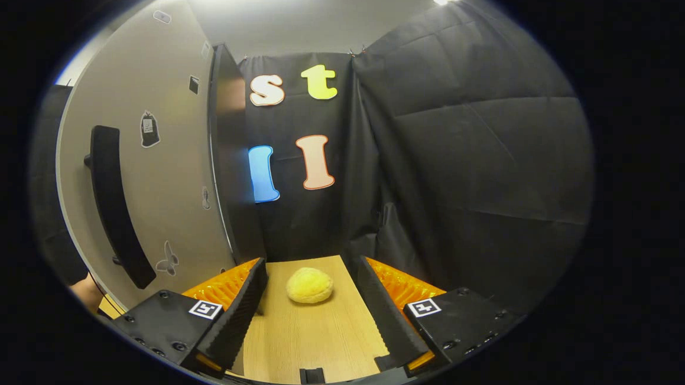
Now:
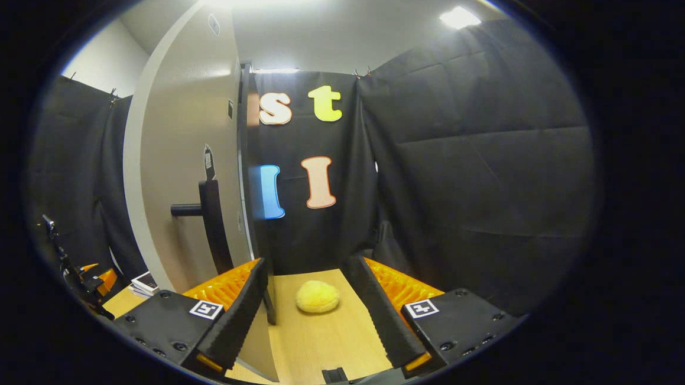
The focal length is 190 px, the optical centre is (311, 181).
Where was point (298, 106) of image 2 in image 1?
[290, 86]
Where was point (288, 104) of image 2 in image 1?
[280, 85]
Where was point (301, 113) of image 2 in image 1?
[294, 93]
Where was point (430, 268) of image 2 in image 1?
[437, 255]
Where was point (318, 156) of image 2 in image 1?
[314, 134]
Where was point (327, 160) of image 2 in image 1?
[323, 139]
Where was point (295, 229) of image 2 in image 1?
[290, 212]
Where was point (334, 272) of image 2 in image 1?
[333, 259]
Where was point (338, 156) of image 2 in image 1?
[335, 135]
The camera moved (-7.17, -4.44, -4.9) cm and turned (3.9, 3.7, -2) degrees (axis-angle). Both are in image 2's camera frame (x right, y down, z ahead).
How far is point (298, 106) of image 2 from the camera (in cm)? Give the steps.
In image 1: (290, 86)
Lens distortion: too large to triangulate
Depth ≈ 92.6 cm
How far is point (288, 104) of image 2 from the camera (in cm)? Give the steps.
In image 1: (280, 85)
Lens distortion: too large to triangulate
Depth ≈ 91.8 cm
